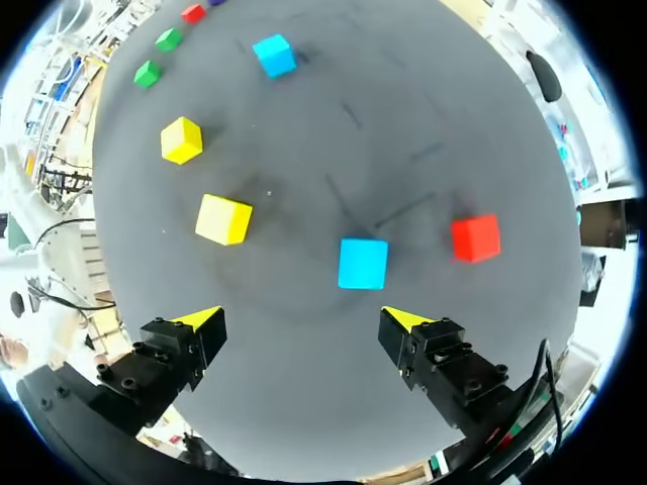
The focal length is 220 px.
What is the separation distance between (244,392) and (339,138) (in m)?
0.266

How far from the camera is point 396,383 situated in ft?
0.507

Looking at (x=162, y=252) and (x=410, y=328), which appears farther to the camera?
(x=162, y=252)

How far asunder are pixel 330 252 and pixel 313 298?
0.129 feet

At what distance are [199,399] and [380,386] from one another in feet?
0.734

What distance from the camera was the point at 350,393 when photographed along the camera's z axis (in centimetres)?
16.1

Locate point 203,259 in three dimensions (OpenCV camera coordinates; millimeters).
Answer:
(-98, 22, 179)

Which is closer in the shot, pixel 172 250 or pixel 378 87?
pixel 378 87

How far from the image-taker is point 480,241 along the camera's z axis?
0.117 meters

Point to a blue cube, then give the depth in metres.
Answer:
(363, 264), 0.129 metres

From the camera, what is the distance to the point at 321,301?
16.4 cm

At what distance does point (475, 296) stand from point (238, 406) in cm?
27.6

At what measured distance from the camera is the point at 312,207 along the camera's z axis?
16.4 centimetres

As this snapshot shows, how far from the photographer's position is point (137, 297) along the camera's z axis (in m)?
0.197

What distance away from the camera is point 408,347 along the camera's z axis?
0.068 m

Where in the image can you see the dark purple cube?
(216, 3)

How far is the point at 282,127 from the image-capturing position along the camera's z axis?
0.166 meters

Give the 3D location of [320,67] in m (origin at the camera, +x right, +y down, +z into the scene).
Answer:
(0.010, -0.164, 0.160)

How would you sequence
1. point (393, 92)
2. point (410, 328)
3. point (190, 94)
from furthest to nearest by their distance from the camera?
1. point (190, 94)
2. point (393, 92)
3. point (410, 328)
